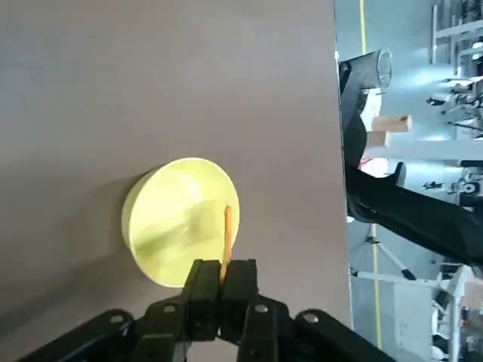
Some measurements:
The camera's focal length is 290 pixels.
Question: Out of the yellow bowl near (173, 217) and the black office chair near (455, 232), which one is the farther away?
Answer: The black office chair

